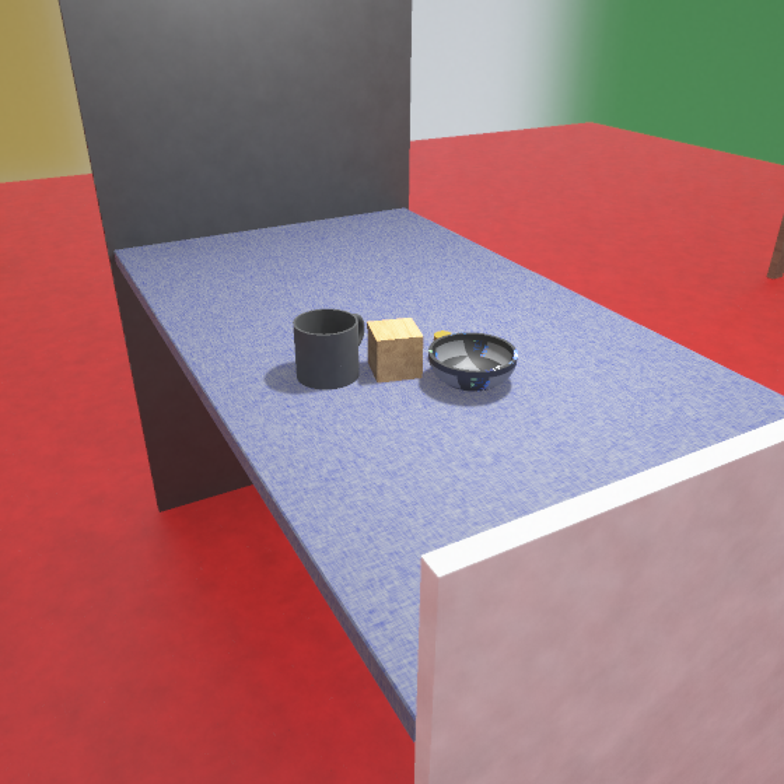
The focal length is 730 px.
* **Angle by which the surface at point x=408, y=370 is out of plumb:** 0 degrees
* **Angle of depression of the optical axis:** 30 degrees
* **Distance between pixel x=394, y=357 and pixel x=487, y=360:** 13.7cm
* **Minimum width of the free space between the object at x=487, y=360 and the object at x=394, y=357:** 0.7cm
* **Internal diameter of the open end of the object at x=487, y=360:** 10.9cm
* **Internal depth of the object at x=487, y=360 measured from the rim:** 4.1cm
